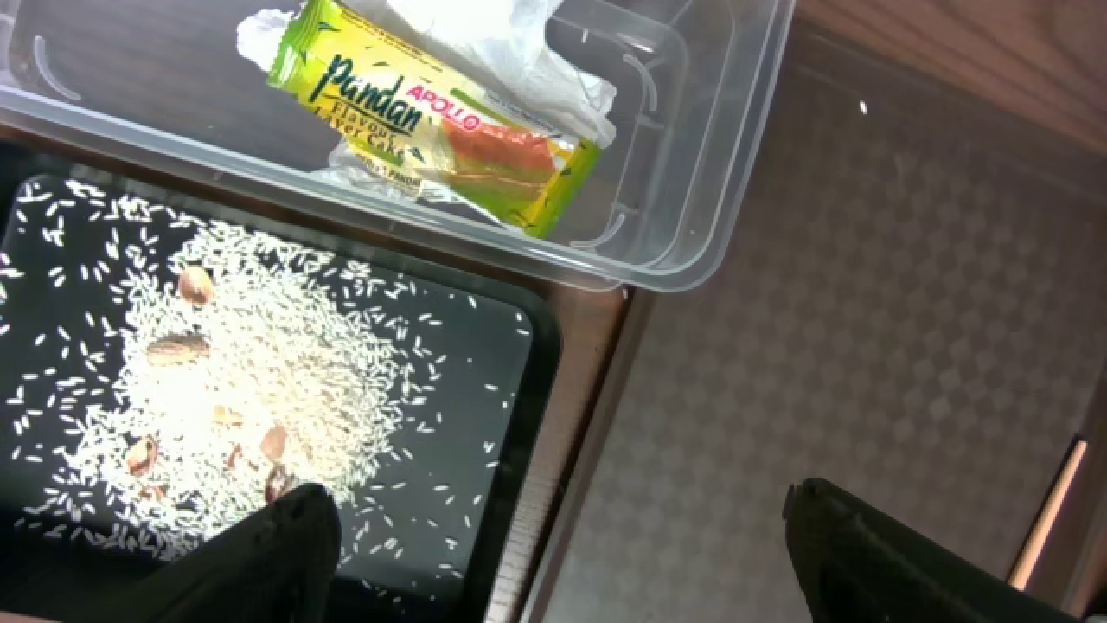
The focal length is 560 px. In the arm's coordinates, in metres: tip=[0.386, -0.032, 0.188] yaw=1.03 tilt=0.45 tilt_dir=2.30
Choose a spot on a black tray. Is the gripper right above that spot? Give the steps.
Black tray: pixel (502, 355)
Spot straight below the gripper: (501, 368)
Error right in the image ≈ 0.000 m
Error up in the image ≈ 0.007 m
Image right, in the arm's axes = (cos(yaw), sin(yaw)) = (cos(1.03), sin(1.03)) = (0.515, 0.857)
Image up, in the arm's axes = (-sin(yaw), cos(yaw)) = (-0.857, 0.515)
Move = error right * image right + error up * image up = 0.000 * (0.515, 0.857) + 0.007 * (-0.857, 0.515) = (-0.006, 0.004) m
New position = tip + move = (0.386, -0.032) + (-0.006, 0.004) = (0.380, -0.028) m
Length of the move = sqrt((-0.006)^2 + 0.004^2) = 0.007 m
Lined up (within 0.02 m)? 0.007 < 0.02, so yes
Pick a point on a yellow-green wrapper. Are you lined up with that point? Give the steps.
Yellow-green wrapper: pixel (433, 130)
Spot straight below the gripper: (501, 368)
Error right in the image ≈ -0.032 m
Error up in the image ≈ 0.110 m
Image right, in the arm's axes = (cos(yaw), sin(yaw)) = (cos(1.03), sin(1.03)) = (0.515, 0.857)
Image up, in the arm's axes = (-sin(yaw), cos(yaw)) = (-0.857, 0.515)
Move = error right * image right + error up * image up = -0.032 * (0.515, 0.857) + 0.110 * (-0.857, 0.515) = (-0.111, 0.029) m
New position = tip + move = (0.386, -0.032) + (-0.111, 0.029) = (0.275, -0.003) m
Length of the move = sqrt((-0.111)^2 + 0.029^2) = 0.115 m
Lined up (within 0.02 m)? 0.115 >= 0.02, so no
